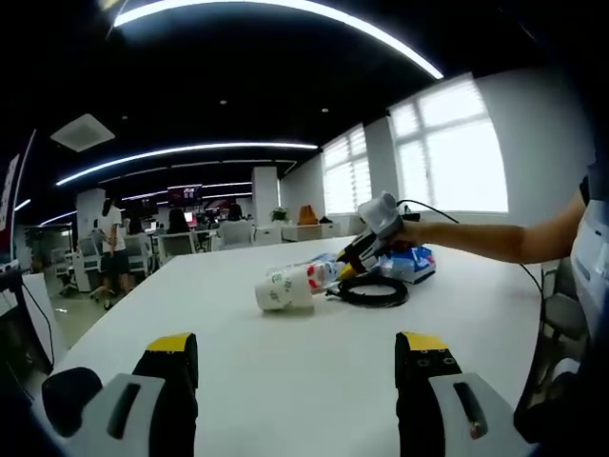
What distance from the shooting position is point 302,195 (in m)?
6.013

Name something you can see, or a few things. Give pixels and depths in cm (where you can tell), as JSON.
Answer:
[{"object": "white table", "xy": [315, 381], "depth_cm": 15.8}, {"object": "coiled black cable", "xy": [373, 290]}, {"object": "clear plastic bottle", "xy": [319, 274]}, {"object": "paper cup", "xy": [284, 288], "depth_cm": 30.7}]

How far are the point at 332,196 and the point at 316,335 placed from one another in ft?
16.038

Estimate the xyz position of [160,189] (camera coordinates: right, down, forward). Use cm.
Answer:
(-403.7, -137.6, 448.6)

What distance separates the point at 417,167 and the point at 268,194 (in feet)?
13.994

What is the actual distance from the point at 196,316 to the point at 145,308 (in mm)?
133

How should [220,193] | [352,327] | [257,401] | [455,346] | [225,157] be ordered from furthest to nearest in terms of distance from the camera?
[220,193] > [225,157] > [352,327] > [455,346] > [257,401]

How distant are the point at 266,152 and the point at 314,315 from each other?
18.291 ft

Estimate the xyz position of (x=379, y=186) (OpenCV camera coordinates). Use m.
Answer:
(1.391, -0.974, 3.447)

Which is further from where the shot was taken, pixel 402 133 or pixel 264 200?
pixel 264 200

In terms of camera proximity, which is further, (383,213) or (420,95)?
(420,95)

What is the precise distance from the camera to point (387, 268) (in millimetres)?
437

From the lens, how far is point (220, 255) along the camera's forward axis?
34.37 inches

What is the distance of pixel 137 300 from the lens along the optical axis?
1.060ft

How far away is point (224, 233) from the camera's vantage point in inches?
120.37

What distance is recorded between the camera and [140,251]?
8.099ft

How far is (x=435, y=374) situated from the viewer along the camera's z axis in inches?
1.88

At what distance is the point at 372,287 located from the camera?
389 mm
